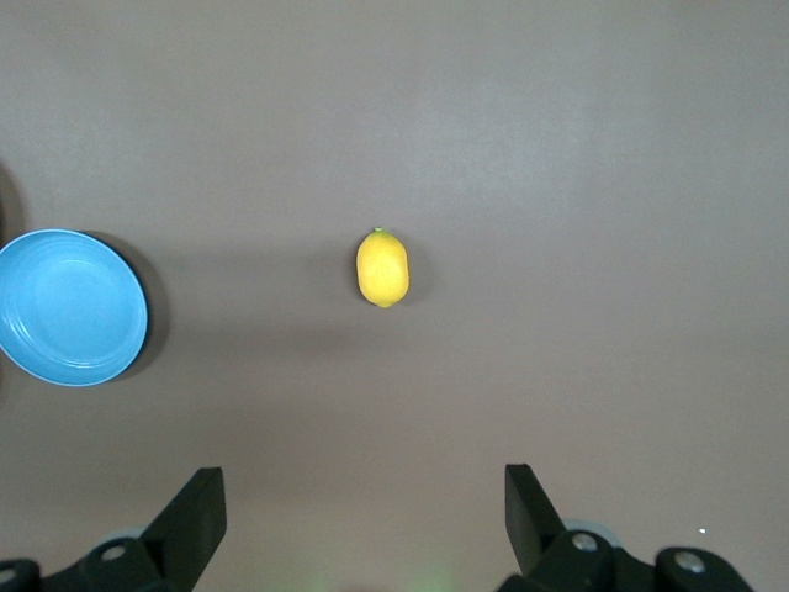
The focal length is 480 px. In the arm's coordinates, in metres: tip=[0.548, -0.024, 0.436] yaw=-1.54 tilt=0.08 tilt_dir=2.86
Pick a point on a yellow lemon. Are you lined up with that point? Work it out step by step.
Yellow lemon: at (384, 268)
Spot straight below the gripper: (393, 284)
Gap right in the picture ≈ -0.010 m
Gap up in the picture ≈ 0.018 m
Picture right, in the arm's axes = (cos(yaw), sin(yaw)) = (cos(-1.54), sin(-1.54)) = (0.031, -1.000)
Picture up, in the arm's axes = (-sin(yaw), cos(yaw)) = (1.000, 0.031)
Move = gap right × picture right + gap up × picture up = -0.010 × (0.031, -1.000) + 0.018 × (1.000, 0.031) = (0.018, 0.011) m
Goal = tip + move = (0.548, -0.024) + (0.018, 0.011) = (0.566, -0.013) m
Distance to move = √(0.018² + 0.011²) = 0.021 m
Lined up (within 0.02 m)? 0.021 ≥ 0.02, so no
